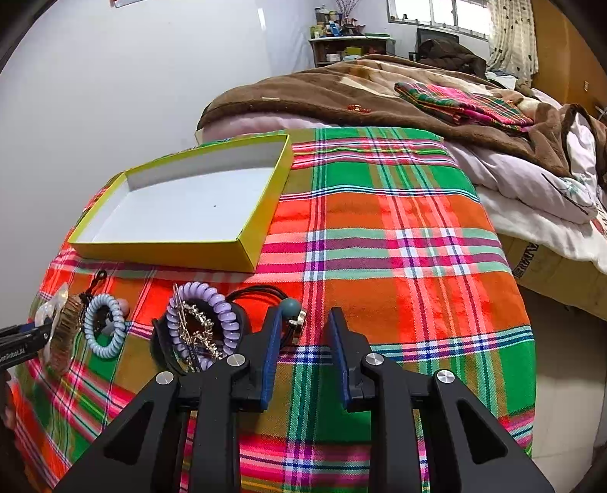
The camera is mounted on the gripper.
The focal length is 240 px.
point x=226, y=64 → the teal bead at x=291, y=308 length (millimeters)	1485
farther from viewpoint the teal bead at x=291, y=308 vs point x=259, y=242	point x=259, y=242
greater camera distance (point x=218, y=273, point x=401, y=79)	point x=401, y=79
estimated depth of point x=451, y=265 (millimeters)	136
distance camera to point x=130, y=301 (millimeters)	156
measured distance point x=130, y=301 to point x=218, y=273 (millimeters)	87
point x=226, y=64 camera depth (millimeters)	1024
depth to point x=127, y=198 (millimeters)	284
